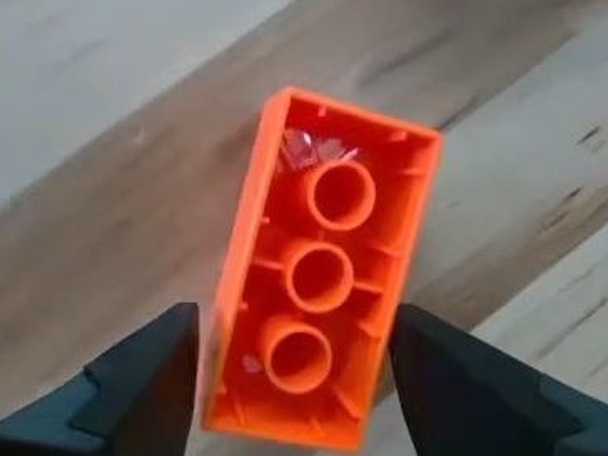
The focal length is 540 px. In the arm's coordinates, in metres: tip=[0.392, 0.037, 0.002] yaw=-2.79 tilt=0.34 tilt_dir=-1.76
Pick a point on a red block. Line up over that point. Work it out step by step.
Red block: at (321, 266)
Where the gripper would land: (304, 331)
Error right in the image ≈ 0.002 m
Error up in the image ≈ 0.013 m
Image right, in the arm's axes = (cos(yaw), sin(yaw)) = (cos(-2.79), sin(-2.79)) = (-0.939, -0.344)
Image up, in the arm's axes = (-sin(yaw), cos(yaw)) = (0.344, -0.939)
Move = error right * image right + error up * image up = 0.002 * (-0.939, -0.344) + 0.013 * (0.344, -0.939) = (0.003, -0.013) m
New position = tip + move = (0.392, 0.037) + (0.003, -0.013) = (0.395, 0.024) m
Distance to move = sqrt(0.003^2 + (-0.013)^2) = 0.013 m
Lined up already (within 0.02 m)? 0.013 < 0.02, so yes
